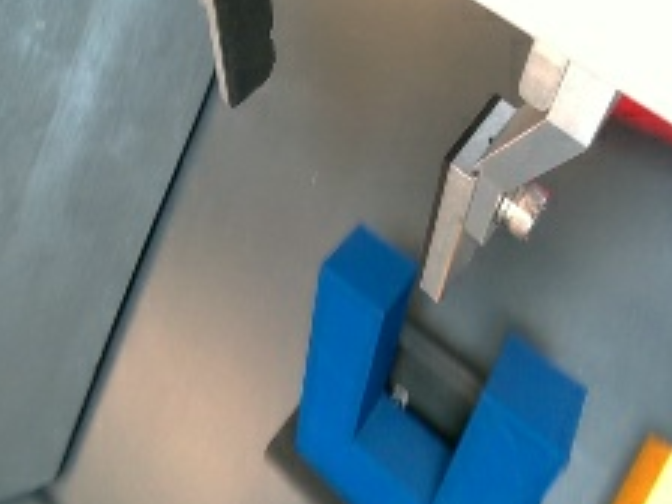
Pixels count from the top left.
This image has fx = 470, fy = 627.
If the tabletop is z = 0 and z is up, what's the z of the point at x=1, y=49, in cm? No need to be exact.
9 cm
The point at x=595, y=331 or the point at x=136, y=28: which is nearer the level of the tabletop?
The point at x=595, y=331
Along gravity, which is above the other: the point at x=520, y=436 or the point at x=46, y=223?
The point at x=520, y=436
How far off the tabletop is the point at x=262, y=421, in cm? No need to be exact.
0 cm
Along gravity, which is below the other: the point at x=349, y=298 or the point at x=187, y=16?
The point at x=187, y=16
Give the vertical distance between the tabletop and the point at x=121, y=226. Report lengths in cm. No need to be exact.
2 cm
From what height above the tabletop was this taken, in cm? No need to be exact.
27 cm
